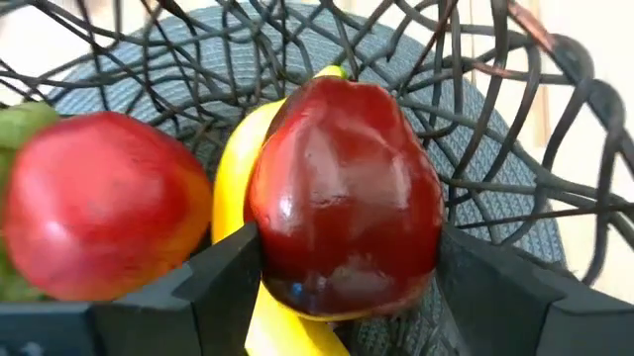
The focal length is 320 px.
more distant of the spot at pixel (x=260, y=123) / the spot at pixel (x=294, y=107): The spot at pixel (x=260, y=123)
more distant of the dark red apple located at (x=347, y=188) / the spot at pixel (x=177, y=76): The spot at pixel (x=177, y=76)
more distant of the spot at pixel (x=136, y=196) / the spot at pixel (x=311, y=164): The spot at pixel (x=136, y=196)
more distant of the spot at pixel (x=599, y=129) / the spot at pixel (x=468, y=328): The spot at pixel (x=599, y=129)
